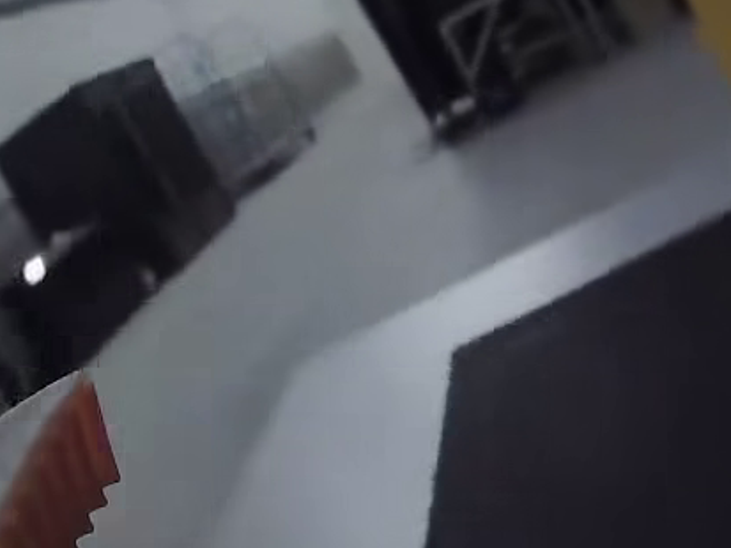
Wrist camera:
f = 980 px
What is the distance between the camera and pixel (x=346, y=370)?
1.16 m.
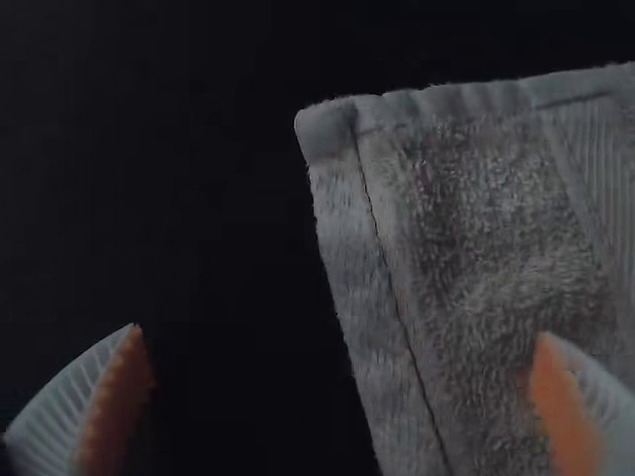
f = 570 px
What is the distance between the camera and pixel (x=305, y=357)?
0.13 m.
